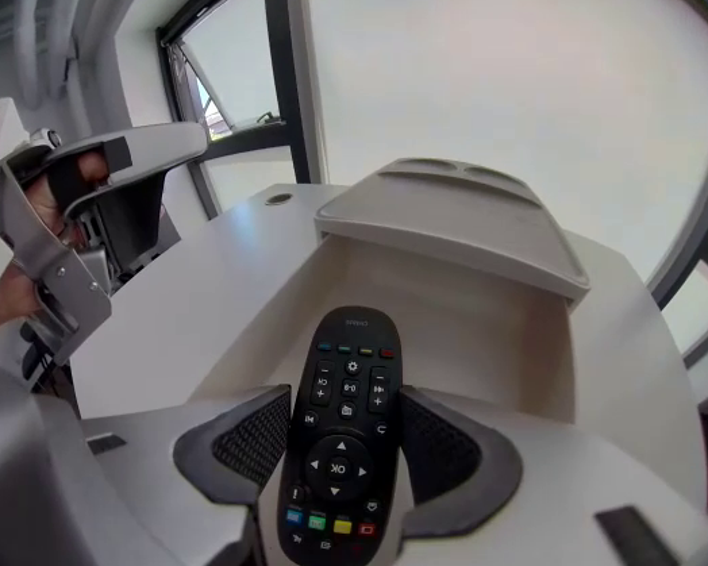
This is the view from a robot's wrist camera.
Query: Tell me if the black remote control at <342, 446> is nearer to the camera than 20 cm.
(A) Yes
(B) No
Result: A
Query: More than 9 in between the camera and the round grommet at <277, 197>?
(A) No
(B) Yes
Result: B
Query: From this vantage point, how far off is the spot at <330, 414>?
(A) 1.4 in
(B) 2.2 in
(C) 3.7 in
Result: C
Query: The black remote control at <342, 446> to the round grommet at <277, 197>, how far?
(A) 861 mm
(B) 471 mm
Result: B
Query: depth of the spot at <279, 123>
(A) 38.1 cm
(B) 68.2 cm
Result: B
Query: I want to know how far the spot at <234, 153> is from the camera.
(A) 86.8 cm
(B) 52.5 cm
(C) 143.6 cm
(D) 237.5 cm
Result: A
